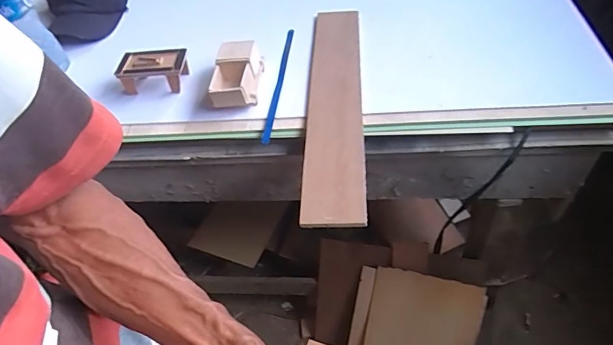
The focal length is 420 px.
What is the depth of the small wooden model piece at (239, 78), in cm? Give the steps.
Edge pixels: (235, 41), (235, 107)
Physical span ≈ 11.1 cm
Apparent span = 107 - 41 = 66 px
Distance = focal length · physical span / apparent span = 420 · 11.1 / 66 = 70.6 cm
